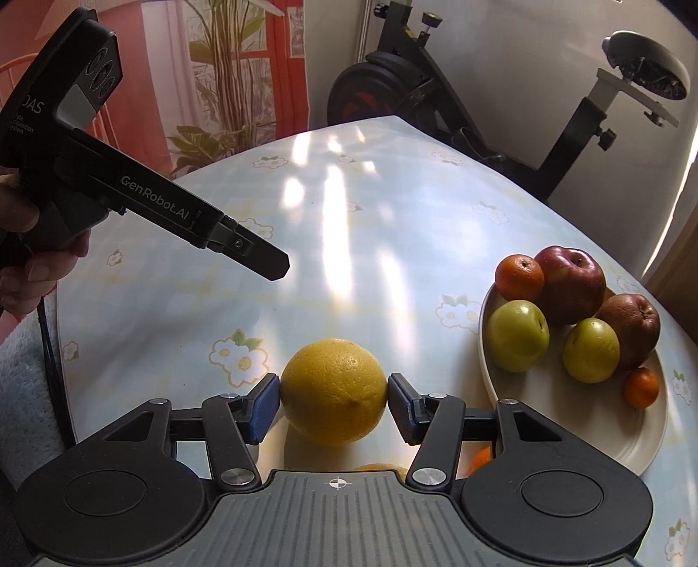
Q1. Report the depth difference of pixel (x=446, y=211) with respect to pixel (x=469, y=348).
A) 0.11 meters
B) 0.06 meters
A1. A

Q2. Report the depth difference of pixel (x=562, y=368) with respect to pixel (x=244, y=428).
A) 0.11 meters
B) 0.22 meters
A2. A

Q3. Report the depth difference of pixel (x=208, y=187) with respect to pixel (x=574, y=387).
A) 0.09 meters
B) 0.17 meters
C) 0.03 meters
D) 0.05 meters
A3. B

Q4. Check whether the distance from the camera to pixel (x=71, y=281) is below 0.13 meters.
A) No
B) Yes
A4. A

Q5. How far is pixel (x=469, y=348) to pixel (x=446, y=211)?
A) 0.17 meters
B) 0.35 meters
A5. A

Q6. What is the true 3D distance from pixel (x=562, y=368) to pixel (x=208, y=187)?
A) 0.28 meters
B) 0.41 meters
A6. B

